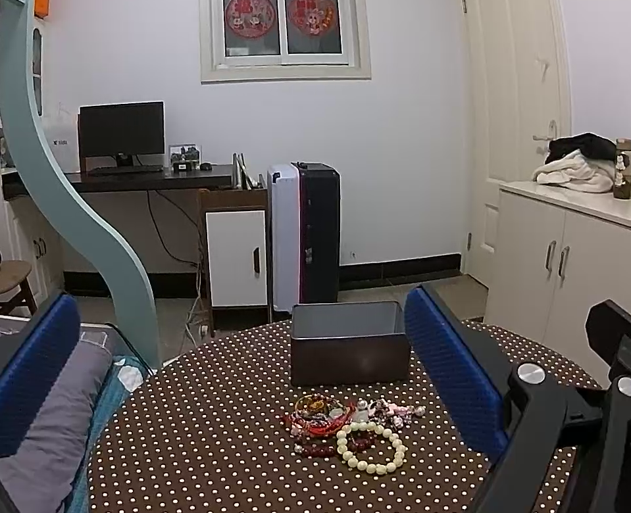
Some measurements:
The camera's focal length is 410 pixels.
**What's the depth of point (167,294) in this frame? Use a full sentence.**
The camera sees point (167,294) at a depth of 2.34 m.

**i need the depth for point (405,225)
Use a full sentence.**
In this image, the depth of point (405,225) is roughly 2.57 m.

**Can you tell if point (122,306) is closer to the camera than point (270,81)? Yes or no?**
Yes.

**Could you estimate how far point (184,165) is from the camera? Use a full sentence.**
In this image, the depth of point (184,165) is roughly 2.01 m.

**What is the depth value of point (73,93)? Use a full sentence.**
The z-distance from the camera to point (73,93) is 1.92 m.

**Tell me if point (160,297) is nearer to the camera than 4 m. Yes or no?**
Yes.

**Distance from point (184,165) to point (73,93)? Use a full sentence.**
The distance of point (73,93) from point (184,165) is about 0.85 m.

